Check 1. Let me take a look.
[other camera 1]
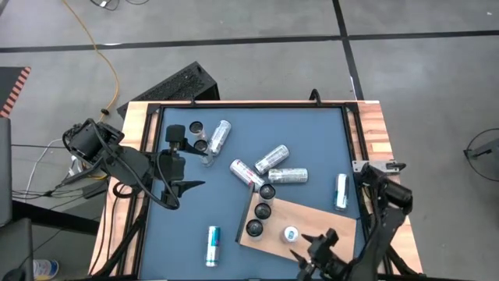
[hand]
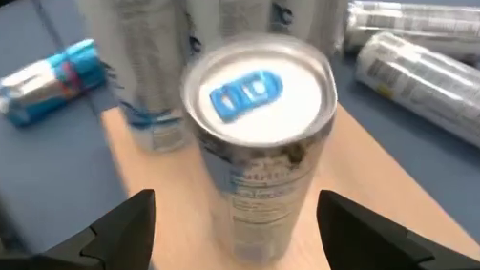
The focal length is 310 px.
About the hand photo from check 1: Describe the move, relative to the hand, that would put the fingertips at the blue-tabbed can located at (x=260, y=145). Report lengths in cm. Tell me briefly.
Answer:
Approximately 0.4 centimeters right, 2.6 centimeters up and 1.2 centimeters back.
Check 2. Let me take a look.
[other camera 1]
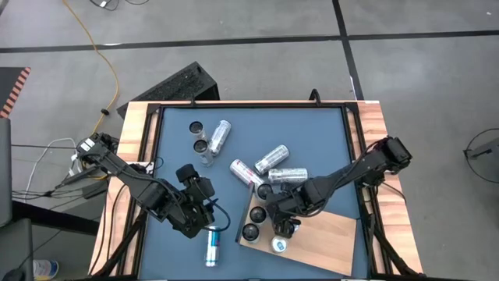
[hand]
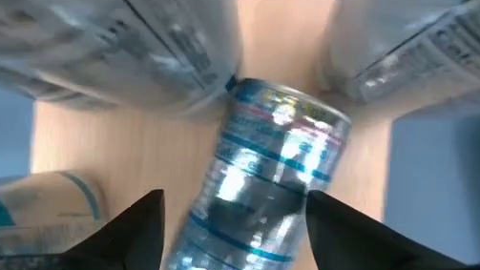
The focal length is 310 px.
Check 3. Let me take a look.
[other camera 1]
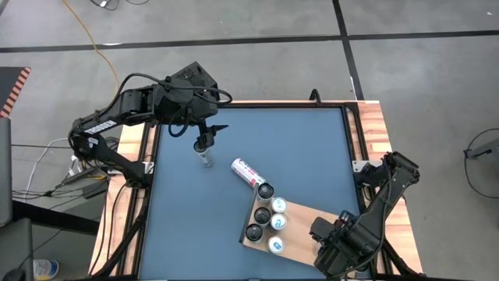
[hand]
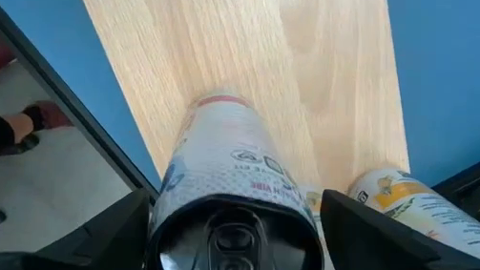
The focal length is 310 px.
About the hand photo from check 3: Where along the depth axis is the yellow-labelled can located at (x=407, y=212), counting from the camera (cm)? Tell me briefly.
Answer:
It's about 19.8 centimeters away.
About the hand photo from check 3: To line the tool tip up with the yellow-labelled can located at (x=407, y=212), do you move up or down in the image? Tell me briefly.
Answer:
Shift down, then it points at the yellow-labelled can located at (x=407, y=212).
